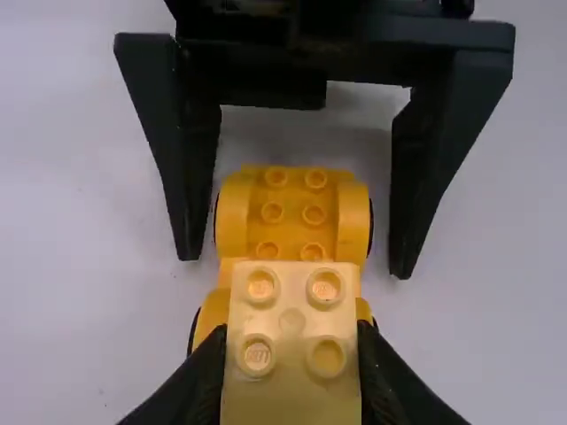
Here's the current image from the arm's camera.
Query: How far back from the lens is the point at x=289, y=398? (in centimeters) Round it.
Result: approx. 8 centimetres
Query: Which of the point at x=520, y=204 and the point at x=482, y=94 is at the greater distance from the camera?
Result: the point at x=520, y=204
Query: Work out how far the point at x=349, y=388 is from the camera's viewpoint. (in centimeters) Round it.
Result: approx. 8 centimetres
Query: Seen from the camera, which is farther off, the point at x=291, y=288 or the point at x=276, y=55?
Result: the point at x=276, y=55
